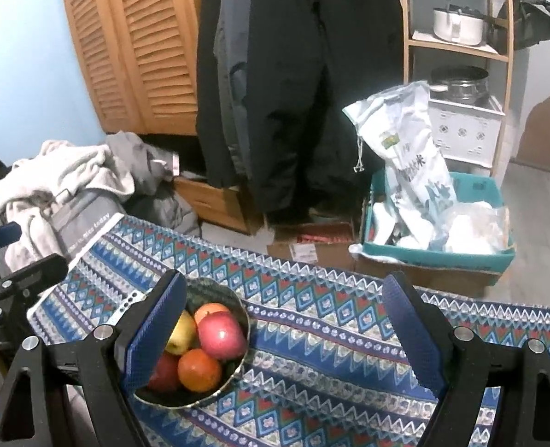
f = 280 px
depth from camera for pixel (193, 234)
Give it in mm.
The camera is 1140 mm from pixel (193, 234).
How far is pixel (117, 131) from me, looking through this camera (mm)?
About 1078 mm.
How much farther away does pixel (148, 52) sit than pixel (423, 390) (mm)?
About 395 mm further away.
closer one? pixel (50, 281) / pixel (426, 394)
Pixel (50, 281) is closer to the camera.
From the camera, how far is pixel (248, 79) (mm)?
Pixel (248, 79) sits about 547 mm away.
